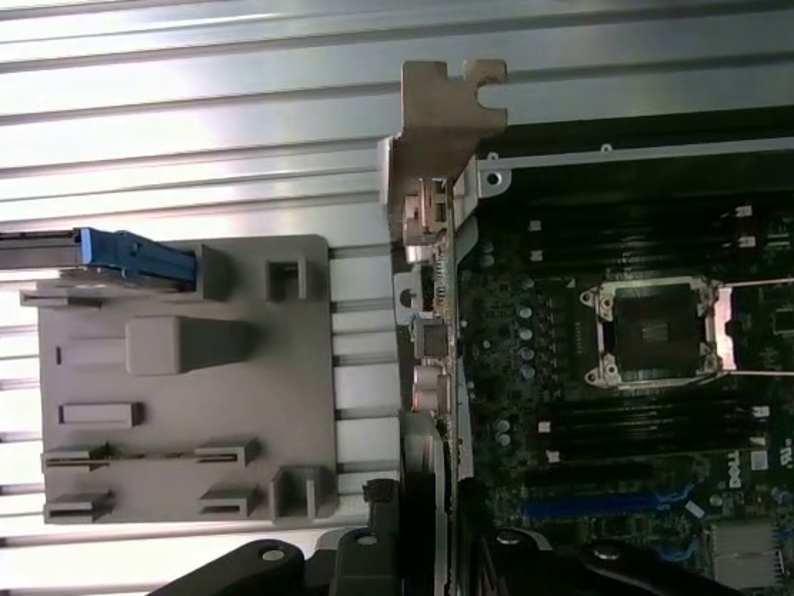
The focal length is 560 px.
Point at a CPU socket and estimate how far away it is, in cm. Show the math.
Location: (654, 322)
Edge pixels: (597, 337), (713, 329)
Span in the image = √((713 - 597)² + (337 - 329)²) = 116 px
Actual span ≈ 7.9 cm
Distance = focal length · actual span / span in the image = 560 · 7.9 / 116 = 38.1 cm
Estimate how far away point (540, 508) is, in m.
0.39
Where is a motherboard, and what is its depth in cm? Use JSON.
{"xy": [659, 353], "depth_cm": 39.0}
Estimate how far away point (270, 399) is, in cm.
41.5
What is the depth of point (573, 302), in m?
0.39
